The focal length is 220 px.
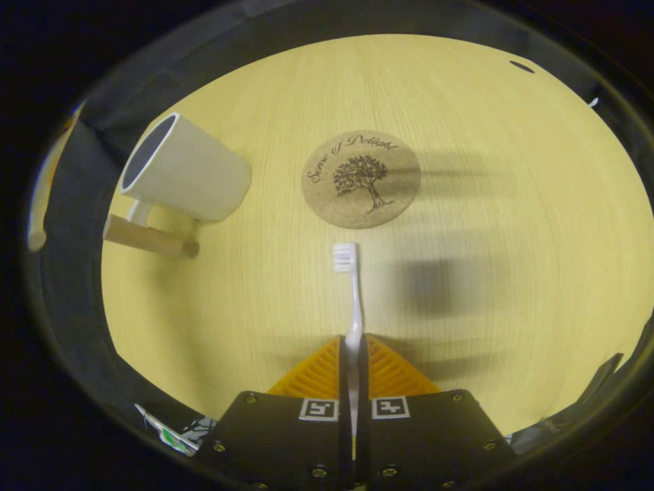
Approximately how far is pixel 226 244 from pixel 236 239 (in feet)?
0.046

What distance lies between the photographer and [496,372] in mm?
98

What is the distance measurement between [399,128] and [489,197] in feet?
0.331

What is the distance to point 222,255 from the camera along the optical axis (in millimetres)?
192

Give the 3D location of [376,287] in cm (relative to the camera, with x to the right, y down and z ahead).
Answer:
(3.3, 3.2, 14.2)

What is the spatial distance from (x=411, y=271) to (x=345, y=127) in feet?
0.507

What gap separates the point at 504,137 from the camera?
12.4 centimetres

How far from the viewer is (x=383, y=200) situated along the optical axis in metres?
0.148

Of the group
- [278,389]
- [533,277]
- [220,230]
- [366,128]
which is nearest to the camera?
[278,389]

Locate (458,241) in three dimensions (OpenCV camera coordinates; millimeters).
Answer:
(89, -3, 129)

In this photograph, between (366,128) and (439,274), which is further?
(366,128)

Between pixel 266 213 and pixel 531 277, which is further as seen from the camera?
pixel 266 213

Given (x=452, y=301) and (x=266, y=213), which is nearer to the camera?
(x=452, y=301)

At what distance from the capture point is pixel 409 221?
143 mm

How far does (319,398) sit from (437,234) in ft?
0.432

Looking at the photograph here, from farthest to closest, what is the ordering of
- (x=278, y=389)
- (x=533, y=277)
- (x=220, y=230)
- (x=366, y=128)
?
1. (x=220, y=230)
2. (x=366, y=128)
3. (x=533, y=277)
4. (x=278, y=389)

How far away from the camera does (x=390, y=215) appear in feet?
0.475

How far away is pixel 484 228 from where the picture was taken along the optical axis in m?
0.123

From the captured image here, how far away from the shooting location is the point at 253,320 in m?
0.169

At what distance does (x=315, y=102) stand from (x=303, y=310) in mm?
241

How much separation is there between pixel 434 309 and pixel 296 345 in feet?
0.351

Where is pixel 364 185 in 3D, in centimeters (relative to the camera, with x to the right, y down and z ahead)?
(2.7, -5.1, 15.4)

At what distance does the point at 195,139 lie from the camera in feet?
0.381
